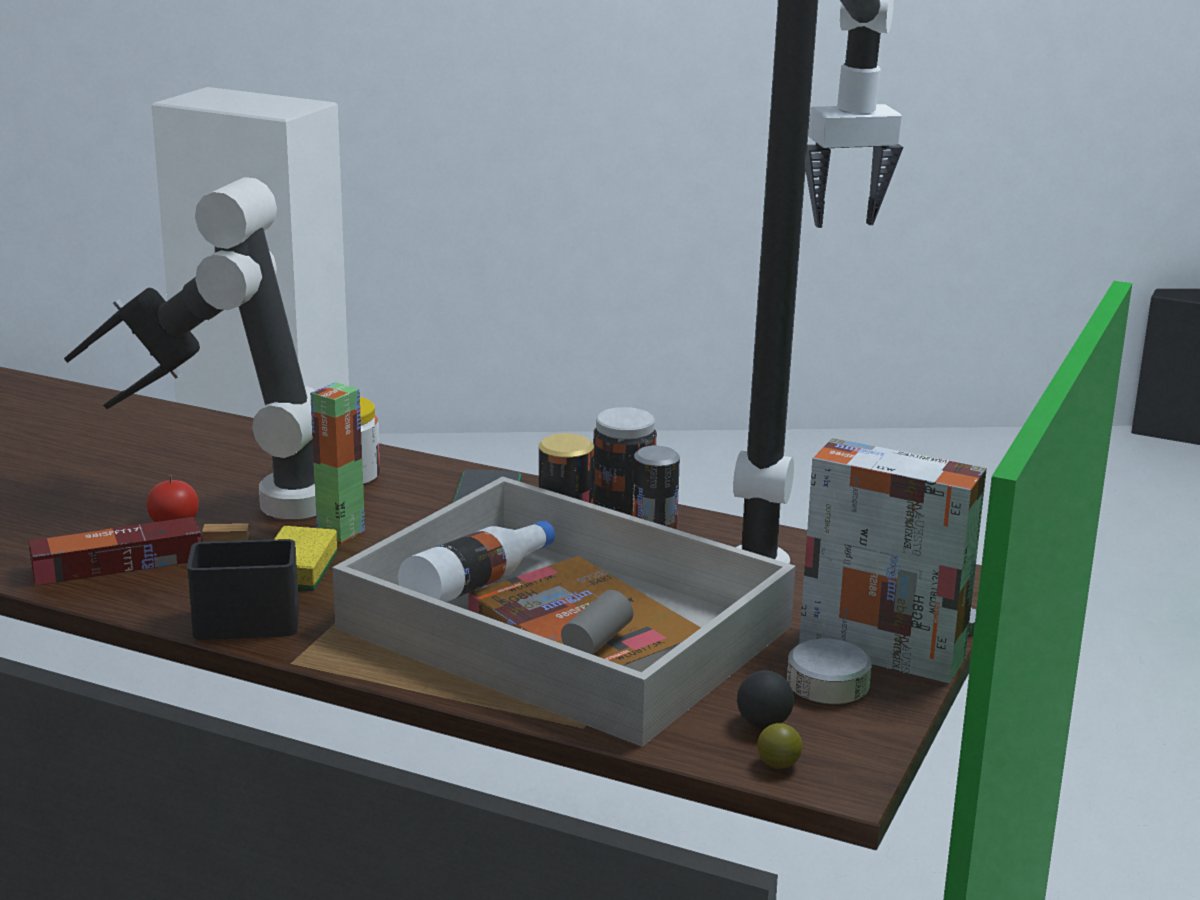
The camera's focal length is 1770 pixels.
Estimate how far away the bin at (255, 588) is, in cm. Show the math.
Actual size ≈ 11.3 cm
Edge pixels: (189, 591), (297, 587)
Size in the image = √((297 − 189)² + (591 − 587)²) = 108 px
Distance from the camera = focal length × actual size / size in the image = 1770 × 11.3 / 108 = 185.2 cm
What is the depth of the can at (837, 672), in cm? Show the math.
Actual size ≈ 8.3 cm
Edge pixels: (788, 669), (870, 674)
Size in the image = √((870 − 788)² + (674 − 669)²) = 82 px
Distance from the camera = focal length × actual size / size in the image = 1770 × 8.3 / 82 = 179.2 cm
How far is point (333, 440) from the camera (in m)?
2.08
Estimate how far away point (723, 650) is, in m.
1.83
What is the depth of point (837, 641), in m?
1.86
